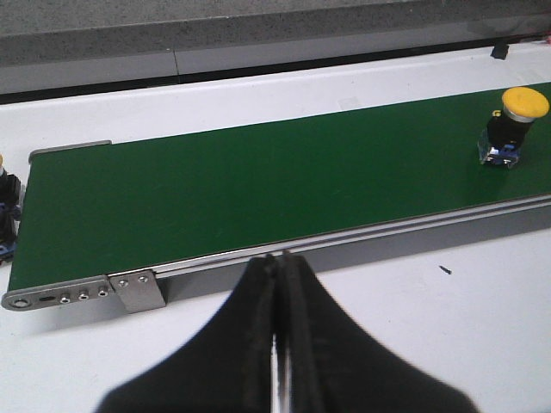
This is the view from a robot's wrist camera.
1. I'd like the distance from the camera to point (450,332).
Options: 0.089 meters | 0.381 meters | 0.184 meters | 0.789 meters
0.381 meters
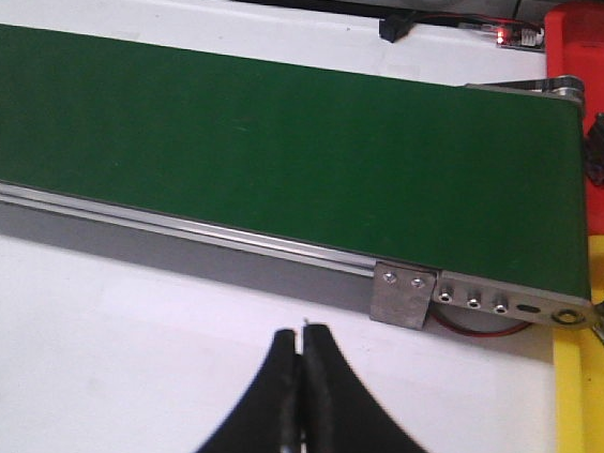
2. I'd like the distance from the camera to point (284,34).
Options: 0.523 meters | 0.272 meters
0.523 meters
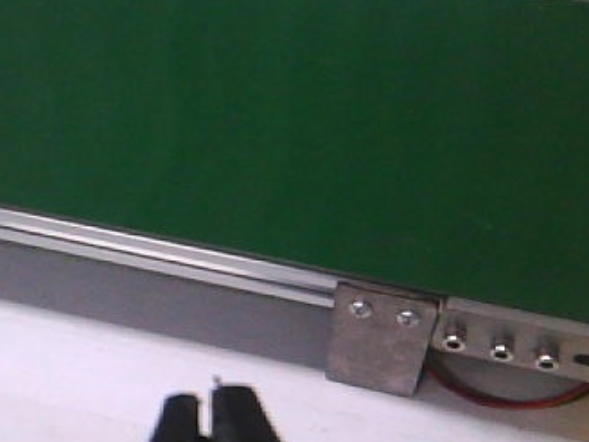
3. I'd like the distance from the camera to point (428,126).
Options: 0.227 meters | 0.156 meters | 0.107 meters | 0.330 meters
0.330 meters
